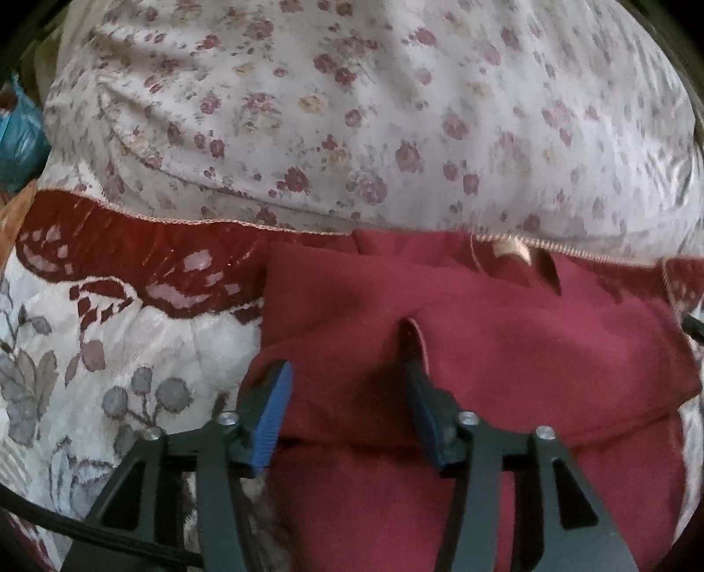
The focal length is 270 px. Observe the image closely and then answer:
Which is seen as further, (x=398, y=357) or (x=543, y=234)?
(x=543, y=234)

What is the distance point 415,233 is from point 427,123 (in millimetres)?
111

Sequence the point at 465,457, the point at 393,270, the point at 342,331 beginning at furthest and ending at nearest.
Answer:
1. the point at 393,270
2. the point at 342,331
3. the point at 465,457

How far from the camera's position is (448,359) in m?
0.123

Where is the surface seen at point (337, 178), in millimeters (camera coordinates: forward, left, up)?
(244, 11, 112)

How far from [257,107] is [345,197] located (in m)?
0.137

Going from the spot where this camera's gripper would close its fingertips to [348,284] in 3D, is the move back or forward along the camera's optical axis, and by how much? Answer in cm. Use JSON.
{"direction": "forward", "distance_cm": 2.5}

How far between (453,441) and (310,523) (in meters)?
0.069

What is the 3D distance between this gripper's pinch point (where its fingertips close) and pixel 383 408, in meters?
0.030

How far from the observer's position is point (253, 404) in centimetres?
8.4

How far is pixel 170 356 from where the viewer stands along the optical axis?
6.07 inches

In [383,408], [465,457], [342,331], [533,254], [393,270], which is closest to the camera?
[465,457]

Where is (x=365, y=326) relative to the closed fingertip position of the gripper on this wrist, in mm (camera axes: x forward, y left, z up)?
(1, -9, 19)

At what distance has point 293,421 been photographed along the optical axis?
10.8cm

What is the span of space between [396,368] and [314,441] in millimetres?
50

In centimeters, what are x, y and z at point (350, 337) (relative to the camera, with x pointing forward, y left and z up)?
(12.8, -0.1, -2.0)

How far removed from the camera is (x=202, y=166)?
240 mm

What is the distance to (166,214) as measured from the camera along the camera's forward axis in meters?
0.271

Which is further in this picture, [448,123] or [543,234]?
[543,234]

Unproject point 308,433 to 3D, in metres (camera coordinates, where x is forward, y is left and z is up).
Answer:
(0.106, 0.017, -0.060)

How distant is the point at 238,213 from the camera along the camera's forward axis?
272 mm

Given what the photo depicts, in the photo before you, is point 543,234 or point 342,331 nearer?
point 342,331

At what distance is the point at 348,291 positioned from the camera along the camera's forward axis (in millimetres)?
152

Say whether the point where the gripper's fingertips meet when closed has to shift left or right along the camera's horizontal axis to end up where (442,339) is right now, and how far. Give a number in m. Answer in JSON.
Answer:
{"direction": "right", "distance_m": 0.047}

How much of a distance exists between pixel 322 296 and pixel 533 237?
0.259 meters

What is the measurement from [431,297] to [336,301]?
56 mm

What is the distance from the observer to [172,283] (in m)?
0.193
